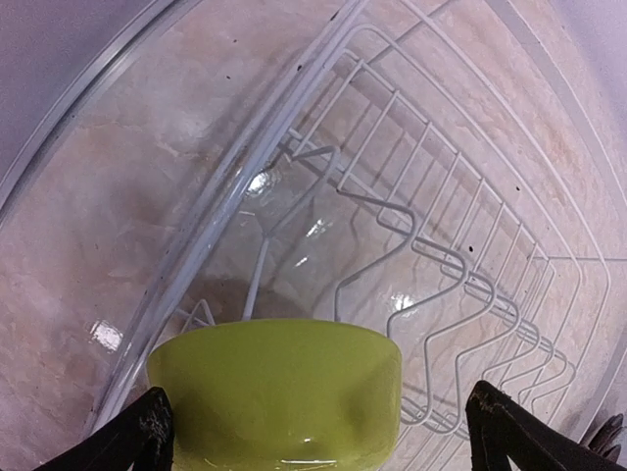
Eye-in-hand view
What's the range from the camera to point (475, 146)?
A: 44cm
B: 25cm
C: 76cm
B: 25cm
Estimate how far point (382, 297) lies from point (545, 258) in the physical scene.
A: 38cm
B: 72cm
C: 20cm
C: 20cm
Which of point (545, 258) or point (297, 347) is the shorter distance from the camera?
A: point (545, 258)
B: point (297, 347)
B: point (297, 347)
